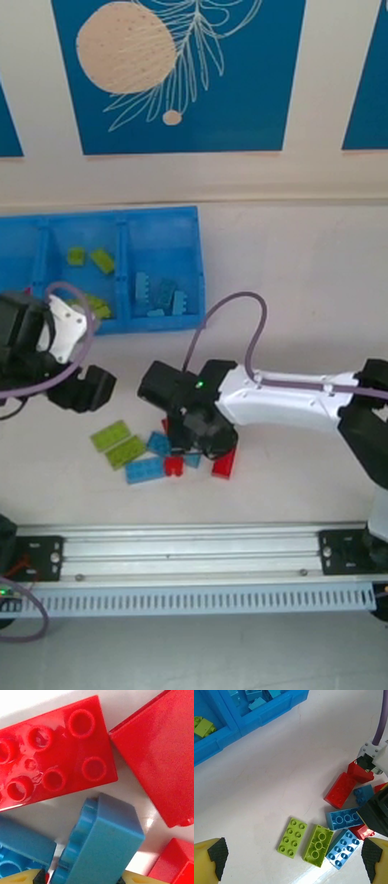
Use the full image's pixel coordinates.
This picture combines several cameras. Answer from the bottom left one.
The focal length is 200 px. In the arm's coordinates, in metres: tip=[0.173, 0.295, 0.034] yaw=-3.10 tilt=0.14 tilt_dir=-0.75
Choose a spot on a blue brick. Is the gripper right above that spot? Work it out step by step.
Blue brick: at (93, 853)
Spot straight below the gripper: (79, 878)
Offset right in the picture ≈ 0.006 m
Offset up in the picture ≈ 0.021 m
Picture right, in the arm's axes = (cos(yaw), sin(yaw)) = (cos(-3.10), sin(-3.10)) = (-0.999, -0.042)
Picture up, in the arm's axes = (-sin(yaw), cos(yaw)) = (0.042, -0.999)
Move = offset right * picture right + offset up * picture up = 0.006 * (-0.999, -0.042) + 0.021 * (0.042, -0.999) = (-0.005, -0.021) m
Goal = tip + move = (0.173, 0.295) + (-0.005, -0.021) = (0.168, 0.274) m
Distance to move = sqrt((-0.005)^2 + (-0.021)^2) = 0.022 m
Lined up (within 0.02 m)? 0.022 >= 0.02, so no
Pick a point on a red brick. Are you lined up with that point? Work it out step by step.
Red brick: at (33, 763)
Spot straight below the gripper: (79, 878)
Offset right in the picture ≈ -0.020 m
Offset up in the picture ≈ 0.054 m
Picture right, in the arm's axes = (cos(yaw), sin(yaw)) = (cos(-3.10), sin(-3.10)) = (-0.999, -0.042)
Picture up, in the arm's axes = (-sin(yaw), cos(yaw)) = (0.042, -0.999)
Move = offset right * picture right + offset up * picture up = -0.020 * (-0.999, -0.042) + 0.054 * (0.042, -0.999) = (0.022, -0.053) m
Goal = tip + move = (0.173, 0.295) + (0.022, -0.053) = (0.195, 0.242) m
Distance to move = sqrt(0.022^2 + (-0.053)^2) = 0.057 m
Lined up (within 0.02 m)? 0.057 >= 0.02, so no
